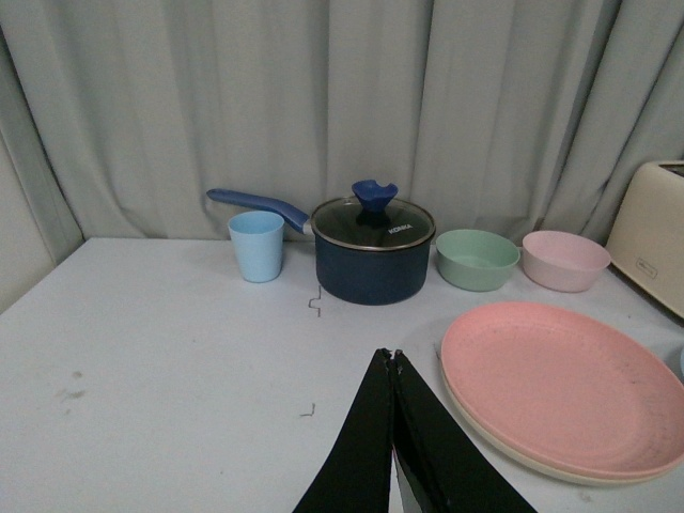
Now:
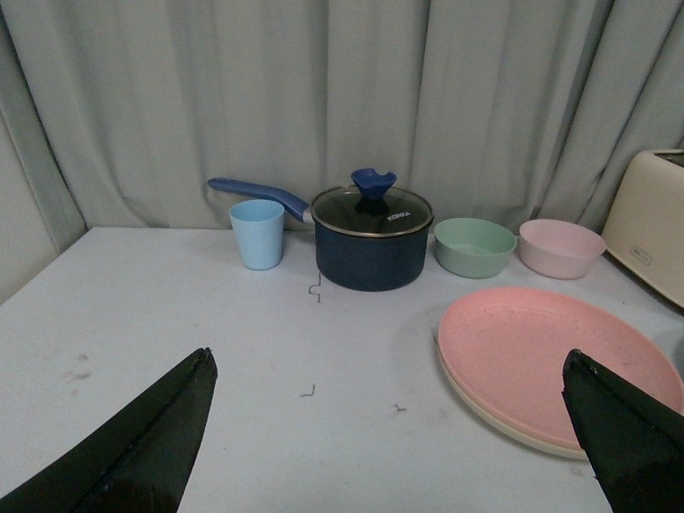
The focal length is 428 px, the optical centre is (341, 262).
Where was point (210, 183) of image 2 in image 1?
[208, 194]
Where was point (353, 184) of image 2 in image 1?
[353, 195]
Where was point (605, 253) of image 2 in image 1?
[610, 266]
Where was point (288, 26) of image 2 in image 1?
[288, 37]
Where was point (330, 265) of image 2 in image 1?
[331, 278]
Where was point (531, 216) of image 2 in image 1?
[534, 227]
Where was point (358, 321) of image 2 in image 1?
[359, 336]
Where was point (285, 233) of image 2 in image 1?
[285, 244]
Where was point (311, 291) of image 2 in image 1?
[311, 304]
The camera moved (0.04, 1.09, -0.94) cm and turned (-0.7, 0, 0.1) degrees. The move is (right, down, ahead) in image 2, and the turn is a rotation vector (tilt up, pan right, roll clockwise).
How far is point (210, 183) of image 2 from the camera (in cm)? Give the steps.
Match in image 1: (208, 194)
Lens distortion: small
With the camera's turn undone = (208, 194) rotated by (0.7, 0, -0.1) degrees = (208, 189)
Disparity in y = 189 − 183 = 6 px, too small to triangulate
Depth ≈ 64.8 cm
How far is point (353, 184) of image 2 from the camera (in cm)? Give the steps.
Match in image 1: (353, 195)
Lens distortion: small
With the camera's turn undone = (353, 195) rotated by (0.7, 0, -0.1) degrees = (353, 190)
Disparity in y = 190 − 184 = 6 px, too small to triangulate
Depth ≈ 65.3 cm
